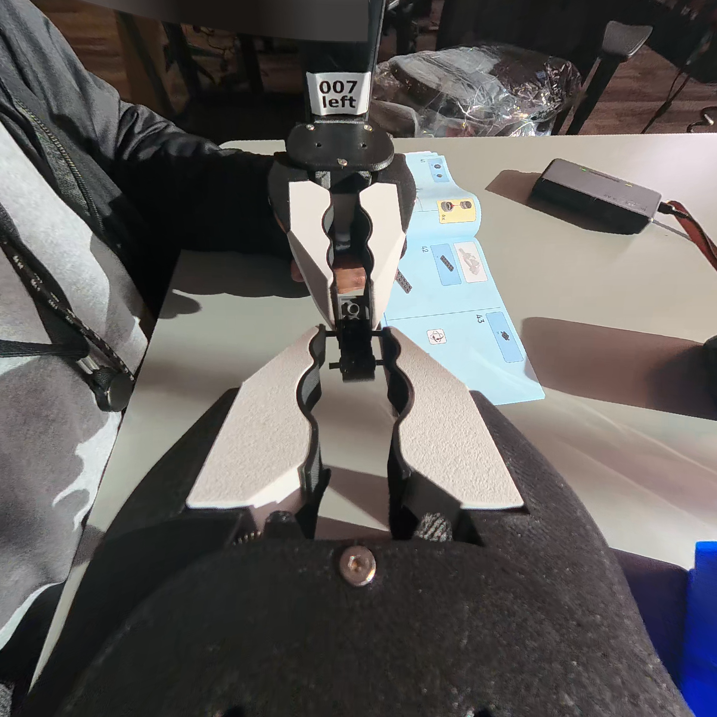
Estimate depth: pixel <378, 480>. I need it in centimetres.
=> 22.4 centimetres
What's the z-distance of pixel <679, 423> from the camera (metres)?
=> 0.244 metres
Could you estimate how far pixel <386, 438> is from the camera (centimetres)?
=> 23.9 centimetres
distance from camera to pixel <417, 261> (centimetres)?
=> 32.4 centimetres
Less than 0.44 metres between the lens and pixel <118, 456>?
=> yes
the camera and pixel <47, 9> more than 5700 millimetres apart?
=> no
